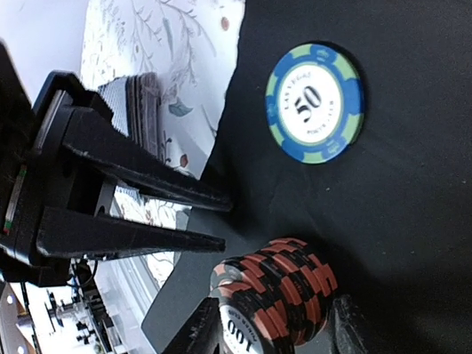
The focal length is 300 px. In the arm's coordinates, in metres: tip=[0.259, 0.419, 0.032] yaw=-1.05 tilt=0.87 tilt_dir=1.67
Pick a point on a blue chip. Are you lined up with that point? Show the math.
Blue chip: pixel (315, 89)
Going straight down, the gripper lands at: (275, 310)
Offset right in the image ≈ 0.002 m
Offset up in the image ≈ 0.072 m
Image right, in the arm's axes = (cos(yaw), sin(yaw)) = (cos(-1.05), sin(-1.05)) = (0.498, -0.867)
Image up, in the arm's axes = (-sin(yaw), cos(yaw)) = (0.867, 0.498)
Move = offset right * image right + offset up * image up = 0.002 * (0.498, -0.867) + 0.072 * (0.867, 0.498) = (0.063, 0.034) m
Goal = tip + move = (0.259, 0.419) + (0.063, 0.034) = (0.322, 0.453) m
Length of the move = sqrt(0.063^2 + 0.034^2) = 0.072 m
Lined up (within 0.02 m)? 0.072 >= 0.02, so no
